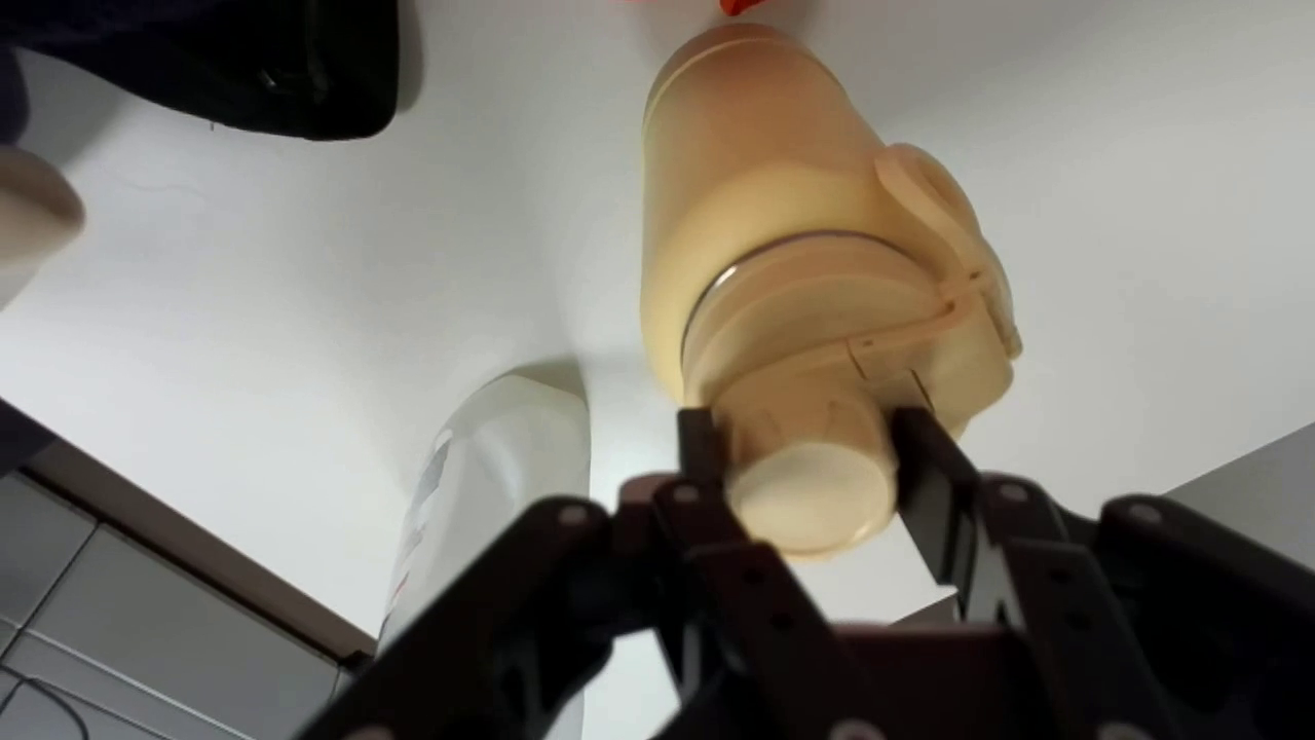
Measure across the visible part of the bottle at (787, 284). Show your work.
Actual span ≈ 9.2 cm
Endpoints: (651, 364), (958, 185)
Span in the image = √((958 − 651)² + (364 − 185)²) = 355 px
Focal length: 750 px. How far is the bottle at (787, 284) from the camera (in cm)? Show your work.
Depth = focal length × actual span ÷ span in the image = 750 × 9.2 ÷ 355 = 19.4 cm
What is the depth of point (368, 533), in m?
0.55
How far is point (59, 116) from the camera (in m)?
0.37
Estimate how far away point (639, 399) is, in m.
0.51
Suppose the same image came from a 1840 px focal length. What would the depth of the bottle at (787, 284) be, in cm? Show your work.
Depth = focal length × actual span ÷ span in the image = 1840 × 9.2 ÷ 355 = 47.7 cm
